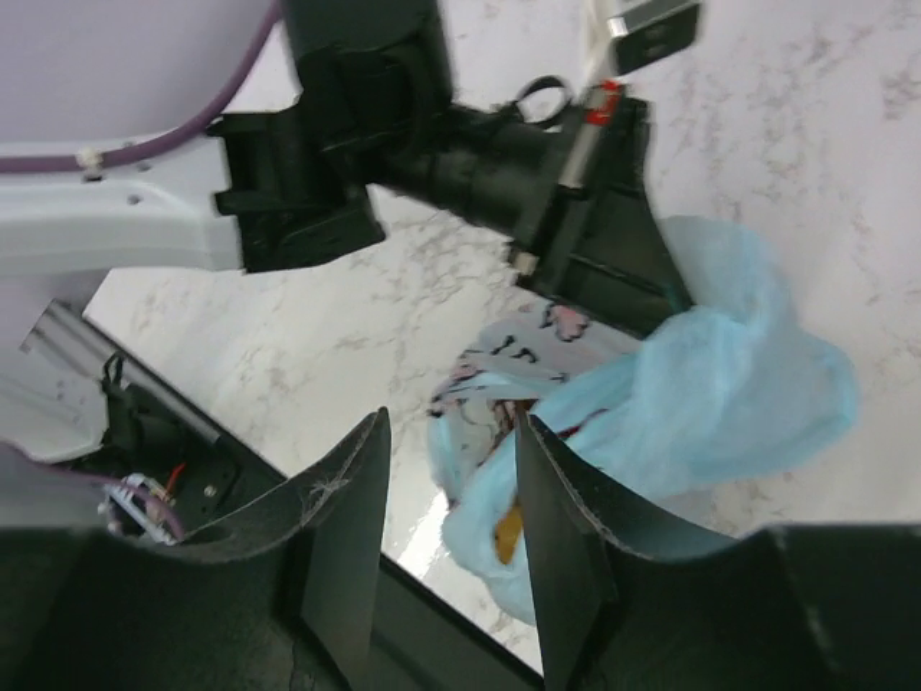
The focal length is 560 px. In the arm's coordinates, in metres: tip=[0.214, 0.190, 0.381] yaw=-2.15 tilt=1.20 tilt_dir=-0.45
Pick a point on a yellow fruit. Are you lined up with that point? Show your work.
Yellow fruit: pixel (507, 533)
Where the gripper would land if lowered vertically: (592, 497)
Gap right in the image ≈ -0.015 m
Gap up in the image ≈ -0.029 m
Image right, in the arm's axes = (cos(yaw), sin(yaw)) = (cos(-2.15), sin(-2.15)) = (-0.547, -0.837)
Image up, in the arm's axes = (-sin(yaw), cos(yaw)) = (0.837, -0.547)
Move = gap right × image right + gap up × image up = -0.015 × (-0.547, -0.837) + (-0.029) × (0.837, -0.547) = (-0.016, 0.028) m
New position = tip + move = (0.214, 0.190) + (-0.016, 0.028) = (0.198, 0.218) m
Length of the move = √((-0.016)² + 0.028²) = 0.032 m
Lined up (within 0.02 m)? 0.032 ≥ 0.02, so no
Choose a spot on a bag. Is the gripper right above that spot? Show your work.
Bag: pixel (705, 383)
Where the gripper would land if lowered vertically: (592, 497)
Gap right in the image ≈ 0.072 m
Gap up in the image ≈ 0.025 m
Image right, in the arm's axes = (cos(yaw), sin(yaw)) = (cos(-2.15), sin(-2.15)) = (-0.547, -0.837)
Image up, in the arm's axes = (-sin(yaw), cos(yaw)) = (0.837, -0.547)
Move = gap right × image right + gap up × image up = 0.072 × (-0.547, -0.837) + 0.025 × (0.837, -0.547) = (-0.018, -0.074) m
New position = tip + move = (0.214, 0.190) + (-0.018, -0.074) = (0.196, 0.116) m
Length of the move = √((-0.018)² + (-0.074)²) = 0.076 m
Lined up (within 0.02 m)? 0.076 ≥ 0.02, so no
